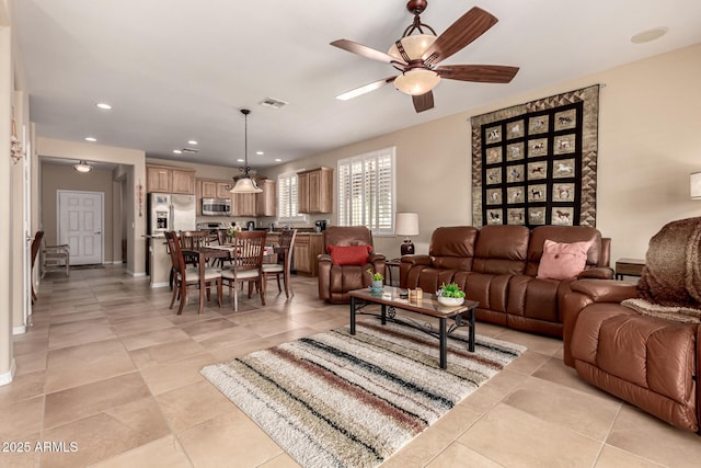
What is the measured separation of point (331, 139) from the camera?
20.6ft

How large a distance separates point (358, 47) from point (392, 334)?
94.2 inches

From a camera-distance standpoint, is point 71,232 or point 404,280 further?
point 71,232

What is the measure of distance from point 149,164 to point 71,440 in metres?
6.93

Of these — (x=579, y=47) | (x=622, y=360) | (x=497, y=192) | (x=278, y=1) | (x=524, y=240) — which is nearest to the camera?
(x=622, y=360)

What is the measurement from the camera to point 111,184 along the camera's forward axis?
9.25 m

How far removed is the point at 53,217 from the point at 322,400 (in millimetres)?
9993

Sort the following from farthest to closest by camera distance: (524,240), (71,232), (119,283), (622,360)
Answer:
(71,232) > (119,283) > (524,240) > (622,360)

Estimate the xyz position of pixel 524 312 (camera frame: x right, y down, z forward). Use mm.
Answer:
(1645, 747, 3094)

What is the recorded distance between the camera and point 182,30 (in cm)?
276

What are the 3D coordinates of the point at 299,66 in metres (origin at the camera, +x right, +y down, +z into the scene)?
(-0.53, -1.75, 3.41)

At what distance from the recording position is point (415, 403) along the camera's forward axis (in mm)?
1872

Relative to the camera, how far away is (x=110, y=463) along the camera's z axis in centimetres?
141

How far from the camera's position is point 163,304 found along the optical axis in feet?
14.3

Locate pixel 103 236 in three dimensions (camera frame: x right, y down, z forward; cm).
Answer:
(-696, 6, 920)

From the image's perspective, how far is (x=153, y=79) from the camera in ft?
12.1

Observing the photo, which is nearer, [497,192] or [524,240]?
[524,240]

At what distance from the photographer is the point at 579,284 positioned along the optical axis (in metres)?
2.28

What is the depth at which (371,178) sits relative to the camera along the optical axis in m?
6.22

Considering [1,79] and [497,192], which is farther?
[497,192]

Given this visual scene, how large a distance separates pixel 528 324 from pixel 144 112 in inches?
220

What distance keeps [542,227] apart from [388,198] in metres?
2.73

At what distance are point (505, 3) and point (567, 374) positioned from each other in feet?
8.97
